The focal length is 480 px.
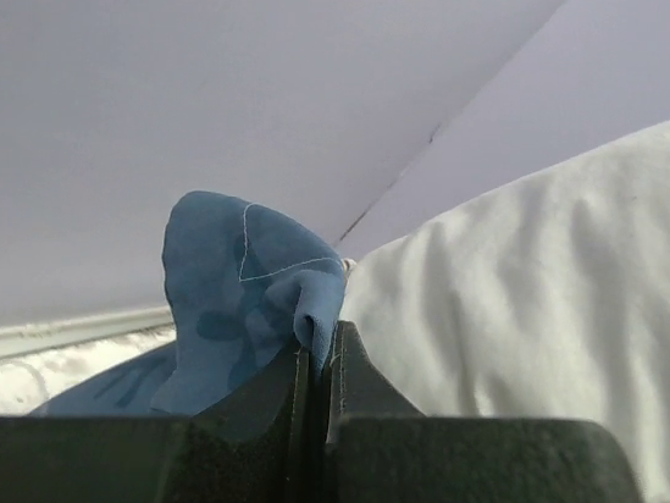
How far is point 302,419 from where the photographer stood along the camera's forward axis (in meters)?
0.075

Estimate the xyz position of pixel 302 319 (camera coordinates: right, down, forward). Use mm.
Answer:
(-8, 16, 115)

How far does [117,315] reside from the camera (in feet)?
2.009

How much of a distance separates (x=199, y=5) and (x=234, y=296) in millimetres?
314

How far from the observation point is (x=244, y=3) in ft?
1.320

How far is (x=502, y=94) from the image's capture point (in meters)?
0.813

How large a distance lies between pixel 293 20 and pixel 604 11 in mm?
554

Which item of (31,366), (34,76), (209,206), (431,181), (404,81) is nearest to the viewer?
(209,206)

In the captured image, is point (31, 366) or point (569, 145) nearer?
point (31, 366)

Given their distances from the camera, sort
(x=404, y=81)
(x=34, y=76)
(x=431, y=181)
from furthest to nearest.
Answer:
(x=431, y=181)
(x=404, y=81)
(x=34, y=76)

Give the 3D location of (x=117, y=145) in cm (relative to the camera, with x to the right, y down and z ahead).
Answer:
(-19.1, -9.3, 42.8)

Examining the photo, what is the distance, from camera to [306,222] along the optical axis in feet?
2.646

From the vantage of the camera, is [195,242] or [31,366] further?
[31,366]

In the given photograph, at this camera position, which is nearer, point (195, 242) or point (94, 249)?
point (195, 242)

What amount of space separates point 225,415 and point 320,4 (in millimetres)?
458

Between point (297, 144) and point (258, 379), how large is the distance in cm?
53.9

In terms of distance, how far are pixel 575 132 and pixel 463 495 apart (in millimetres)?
845

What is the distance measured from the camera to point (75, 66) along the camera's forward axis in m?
0.351

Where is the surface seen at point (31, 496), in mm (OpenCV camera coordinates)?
(-19, 16, 30)

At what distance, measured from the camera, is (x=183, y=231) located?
0.158m

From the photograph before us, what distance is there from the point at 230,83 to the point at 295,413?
0.433 metres

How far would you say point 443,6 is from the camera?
58.4 centimetres

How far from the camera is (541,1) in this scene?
73.2cm
